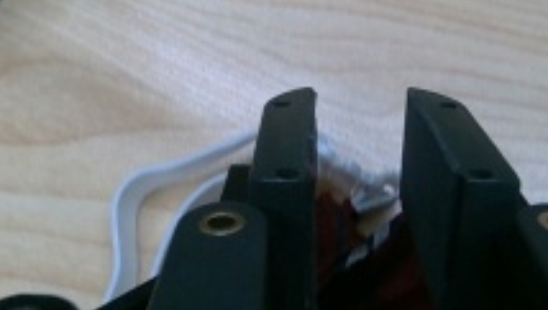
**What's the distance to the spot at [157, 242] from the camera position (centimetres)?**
Roughly 13.0 cm.

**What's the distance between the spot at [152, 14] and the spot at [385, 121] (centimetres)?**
Roughly 7.0 cm.

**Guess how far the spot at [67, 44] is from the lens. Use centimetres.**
Roughly 15.1 cm.

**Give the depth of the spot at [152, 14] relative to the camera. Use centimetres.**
Roughly 15.3 cm.

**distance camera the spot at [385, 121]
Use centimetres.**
Roughly 13.7 cm.

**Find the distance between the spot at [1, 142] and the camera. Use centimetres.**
Roughly 14.1 cm.

